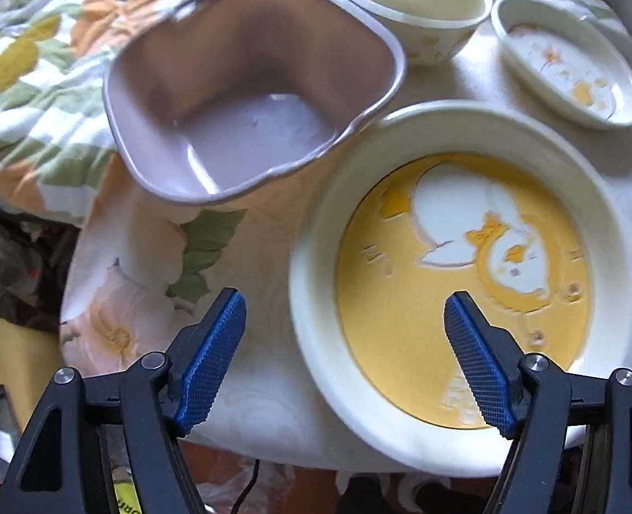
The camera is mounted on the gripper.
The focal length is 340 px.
- the surface at (x=417, y=153) z distance from camera: 0.17 metres.
- cream bowl (x, y): (x=415, y=6)
- pixel of the mauve square bowl: (x=258, y=91)
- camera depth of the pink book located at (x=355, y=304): Not visible.
- lens-to-surface at (x=530, y=33) distance: 0.22 metres.
- the surface at (x=592, y=80)–the yellow plate located at (x=460, y=277) distance: 0.26 metres.
